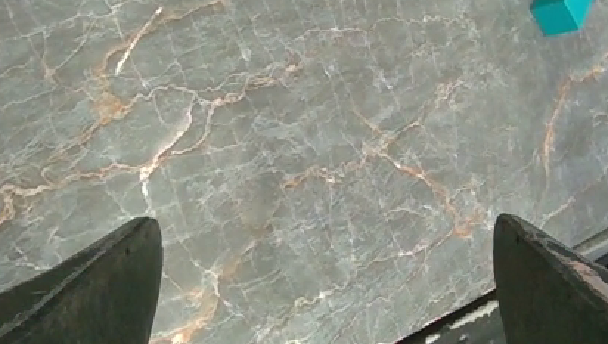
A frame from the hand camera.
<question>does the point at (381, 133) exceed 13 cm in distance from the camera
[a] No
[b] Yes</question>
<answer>b</answer>
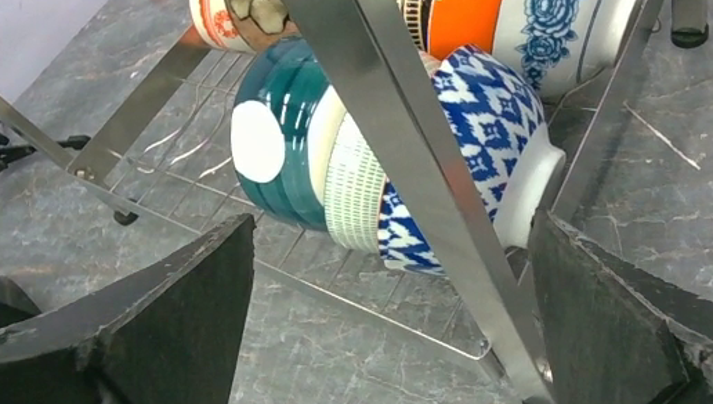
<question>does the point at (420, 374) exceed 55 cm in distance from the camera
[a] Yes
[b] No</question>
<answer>b</answer>
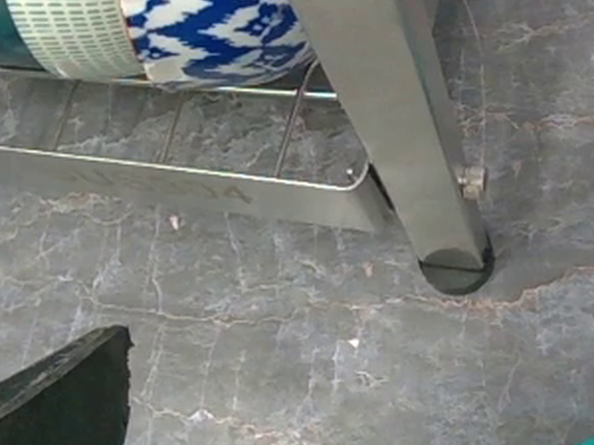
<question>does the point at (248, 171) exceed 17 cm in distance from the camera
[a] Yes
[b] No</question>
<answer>a</answer>
